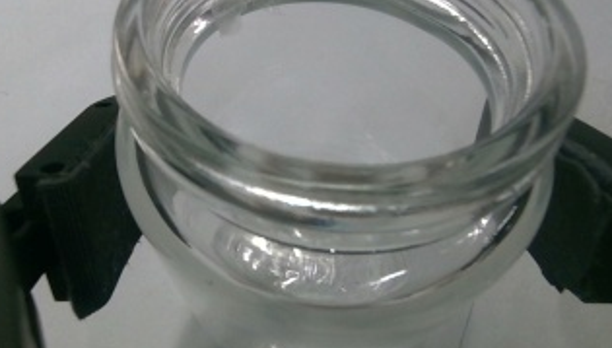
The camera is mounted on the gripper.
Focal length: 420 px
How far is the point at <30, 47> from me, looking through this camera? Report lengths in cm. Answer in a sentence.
From where the picture was taken, the point at <30, 47> is about 20.3 cm away.
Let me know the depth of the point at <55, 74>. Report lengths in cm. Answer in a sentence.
The point at <55, 74> has a depth from the camera of 19.4 cm.
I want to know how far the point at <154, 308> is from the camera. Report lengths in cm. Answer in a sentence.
The camera sees the point at <154, 308> at a depth of 13.9 cm.
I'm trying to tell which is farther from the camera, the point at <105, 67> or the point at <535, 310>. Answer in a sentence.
Out of the point at <105, 67> and the point at <535, 310>, the one further from the camera is the point at <105, 67>.
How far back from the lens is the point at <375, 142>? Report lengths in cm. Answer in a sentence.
The z-distance from the camera to the point at <375, 142> is 18.2 cm.
